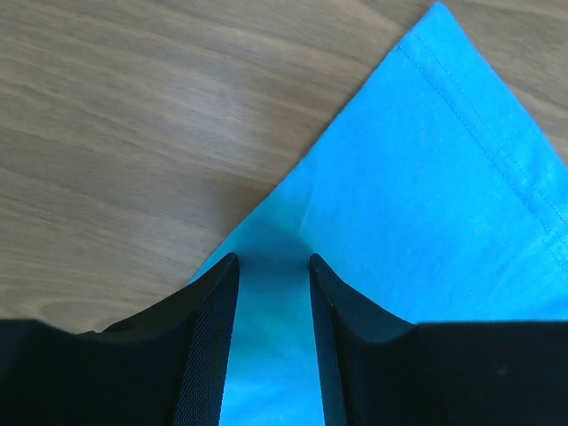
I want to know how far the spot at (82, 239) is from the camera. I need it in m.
around 0.150 m

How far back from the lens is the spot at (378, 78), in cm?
around 13.3 cm

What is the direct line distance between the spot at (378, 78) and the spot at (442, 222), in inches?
around 2.6 in

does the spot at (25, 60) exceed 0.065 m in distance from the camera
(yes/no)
yes

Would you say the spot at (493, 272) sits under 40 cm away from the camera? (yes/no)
yes

